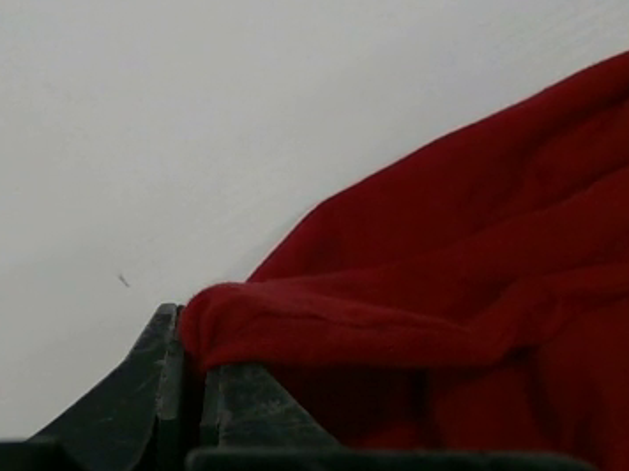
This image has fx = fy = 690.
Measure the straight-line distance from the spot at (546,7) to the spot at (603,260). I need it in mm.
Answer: about 99 mm
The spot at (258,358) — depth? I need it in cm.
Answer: about 12.1 cm
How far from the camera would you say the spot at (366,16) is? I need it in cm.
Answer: about 27.7 cm
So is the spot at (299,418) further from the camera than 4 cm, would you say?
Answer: yes
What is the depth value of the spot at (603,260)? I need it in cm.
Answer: about 22.0 cm
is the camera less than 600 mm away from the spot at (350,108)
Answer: yes
